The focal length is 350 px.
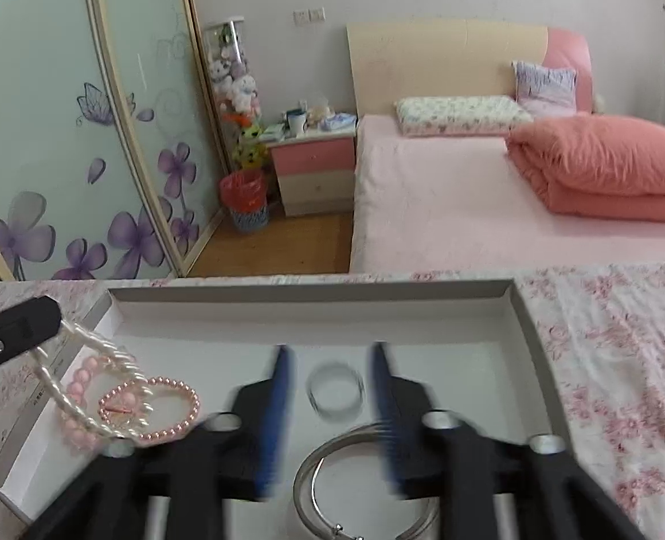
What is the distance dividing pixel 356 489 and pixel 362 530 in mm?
23

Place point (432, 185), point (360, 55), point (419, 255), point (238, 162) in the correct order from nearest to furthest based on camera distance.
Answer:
point (419, 255)
point (432, 185)
point (360, 55)
point (238, 162)

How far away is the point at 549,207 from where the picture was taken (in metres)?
0.915

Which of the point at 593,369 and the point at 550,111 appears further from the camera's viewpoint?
the point at 550,111

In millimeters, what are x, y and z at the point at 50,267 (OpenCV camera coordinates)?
(-923, -3, 889)

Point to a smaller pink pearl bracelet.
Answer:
(160, 410)

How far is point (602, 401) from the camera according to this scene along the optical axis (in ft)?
0.527

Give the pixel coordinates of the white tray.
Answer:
(524, 318)

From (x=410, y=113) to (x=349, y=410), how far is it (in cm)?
163.6

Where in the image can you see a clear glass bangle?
(336, 391)

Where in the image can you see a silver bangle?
(361, 496)

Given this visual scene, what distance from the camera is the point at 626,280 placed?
0.776 ft

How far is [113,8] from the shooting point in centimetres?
99.2

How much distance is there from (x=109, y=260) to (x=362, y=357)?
4.333 ft

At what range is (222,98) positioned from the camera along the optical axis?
1791mm

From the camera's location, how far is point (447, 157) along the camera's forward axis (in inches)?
50.74

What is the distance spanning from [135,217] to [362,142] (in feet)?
3.569

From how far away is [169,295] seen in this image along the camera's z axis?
10.49 inches

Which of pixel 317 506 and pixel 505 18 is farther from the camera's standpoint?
pixel 505 18

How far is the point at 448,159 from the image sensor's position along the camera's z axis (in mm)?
1277

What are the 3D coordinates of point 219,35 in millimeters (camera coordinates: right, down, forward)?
(-629, -1306, 1589)
